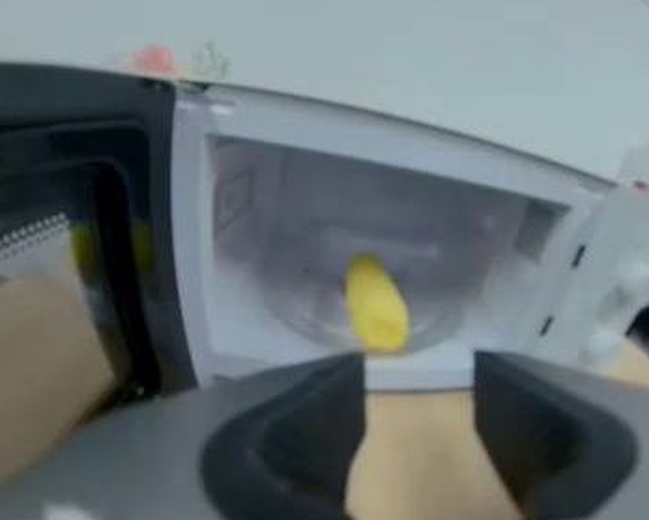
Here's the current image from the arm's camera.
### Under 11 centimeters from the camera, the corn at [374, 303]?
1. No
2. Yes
1

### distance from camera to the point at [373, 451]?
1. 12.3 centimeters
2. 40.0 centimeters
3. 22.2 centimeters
3

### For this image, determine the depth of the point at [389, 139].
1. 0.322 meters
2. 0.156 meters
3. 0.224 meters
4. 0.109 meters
2

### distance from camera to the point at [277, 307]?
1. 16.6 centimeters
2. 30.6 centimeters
2

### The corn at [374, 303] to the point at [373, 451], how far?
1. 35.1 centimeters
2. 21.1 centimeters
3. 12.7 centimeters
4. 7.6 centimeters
3

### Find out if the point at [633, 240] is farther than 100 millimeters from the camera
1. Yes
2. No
1

